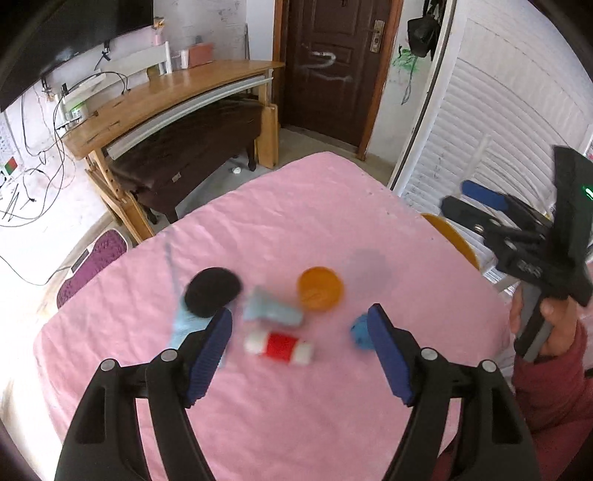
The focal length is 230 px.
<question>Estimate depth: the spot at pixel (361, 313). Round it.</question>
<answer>Approximately 0.21 meters.</answer>
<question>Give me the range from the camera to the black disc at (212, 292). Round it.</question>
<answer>It's 0.20 meters away.</answer>
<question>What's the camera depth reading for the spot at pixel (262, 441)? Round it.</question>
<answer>0.13 meters, roughly.</answer>
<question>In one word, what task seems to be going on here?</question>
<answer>Tidying</answer>
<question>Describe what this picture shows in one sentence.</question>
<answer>A gripper's two fingers reach over a pink-covered table scattered with small colourful objects, while a person on the right holds another black gripper, with a wooden desk and a brown door behind.</answer>
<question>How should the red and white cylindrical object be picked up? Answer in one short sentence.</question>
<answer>Close the fingers gently across its narrow sides, then lift it straight up.</answer>
